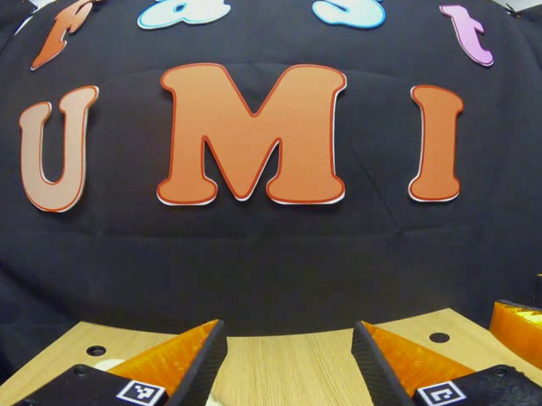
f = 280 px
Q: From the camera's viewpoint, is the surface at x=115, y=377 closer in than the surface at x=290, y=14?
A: yes
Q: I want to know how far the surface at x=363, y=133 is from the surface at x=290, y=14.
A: 36.2 cm
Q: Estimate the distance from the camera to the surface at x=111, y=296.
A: 55.7 cm
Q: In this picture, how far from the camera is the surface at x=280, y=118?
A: 50.5 cm
